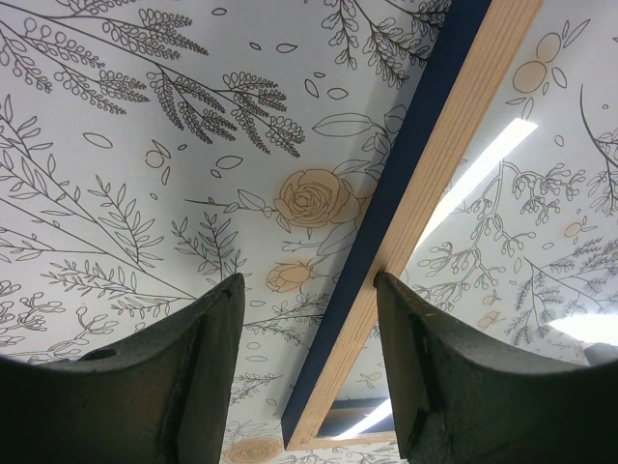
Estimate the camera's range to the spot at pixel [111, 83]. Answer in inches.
4.1 inches
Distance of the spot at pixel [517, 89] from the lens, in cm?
13.4 centimetres
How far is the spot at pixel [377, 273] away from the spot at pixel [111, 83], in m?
0.112 metres
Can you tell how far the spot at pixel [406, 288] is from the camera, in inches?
4.9 inches
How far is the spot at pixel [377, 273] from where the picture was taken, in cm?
15.4 centimetres
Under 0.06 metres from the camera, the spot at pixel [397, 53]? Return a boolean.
false
